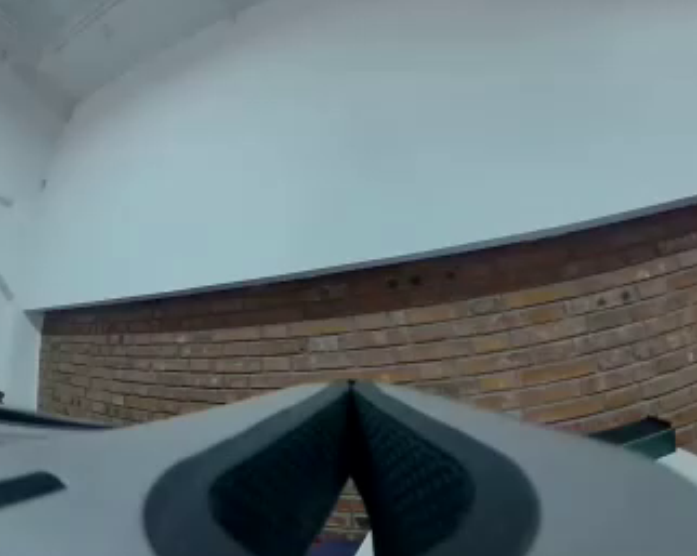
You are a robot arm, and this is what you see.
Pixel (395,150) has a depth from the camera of 105 centimeters.
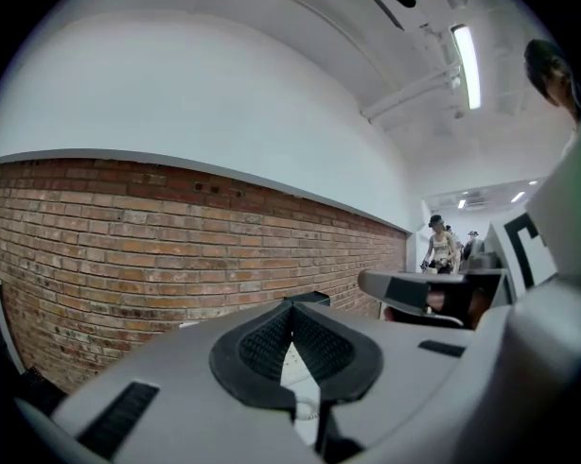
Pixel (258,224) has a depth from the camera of 75 centimeters.
